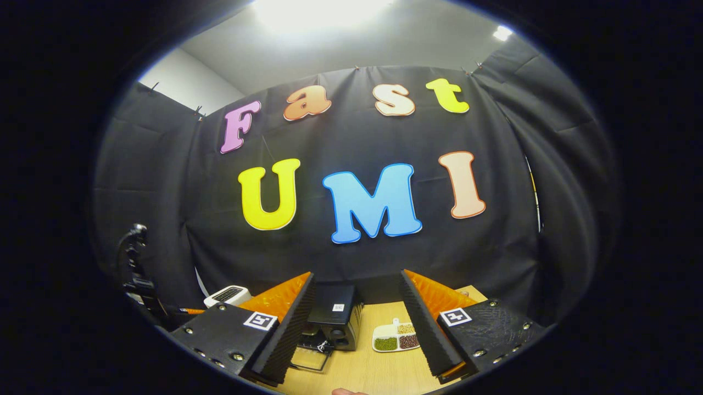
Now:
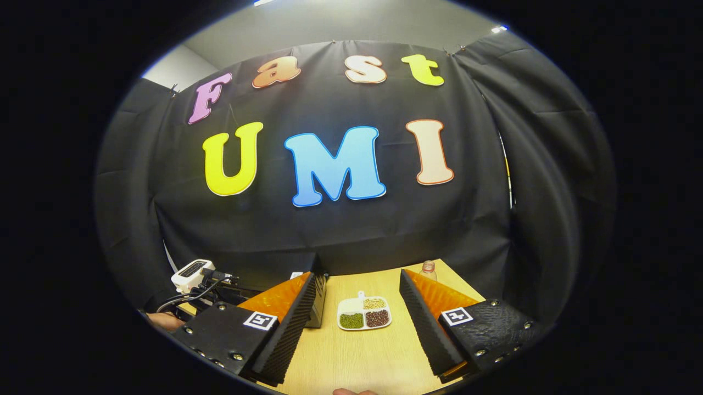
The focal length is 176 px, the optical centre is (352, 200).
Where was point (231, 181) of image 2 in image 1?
[270, 217]
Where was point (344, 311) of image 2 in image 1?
[378, 336]
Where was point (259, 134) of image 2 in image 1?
[296, 171]
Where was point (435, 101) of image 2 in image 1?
[463, 130]
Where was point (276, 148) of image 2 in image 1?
[314, 185]
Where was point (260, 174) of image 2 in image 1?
[299, 211]
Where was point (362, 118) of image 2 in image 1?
[396, 154]
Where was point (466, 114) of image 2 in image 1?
[493, 141]
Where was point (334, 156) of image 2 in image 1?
[371, 194]
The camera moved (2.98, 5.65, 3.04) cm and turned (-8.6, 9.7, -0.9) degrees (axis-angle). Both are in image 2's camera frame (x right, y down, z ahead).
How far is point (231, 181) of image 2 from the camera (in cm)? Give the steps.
In image 1: (270, 217)
Lens distortion: too large to triangulate
Estimated depth ≈ 58.5 cm
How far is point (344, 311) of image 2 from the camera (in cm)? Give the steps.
In image 1: (378, 336)
Lens distortion: too large to triangulate
Estimated depth ≈ 44.0 cm
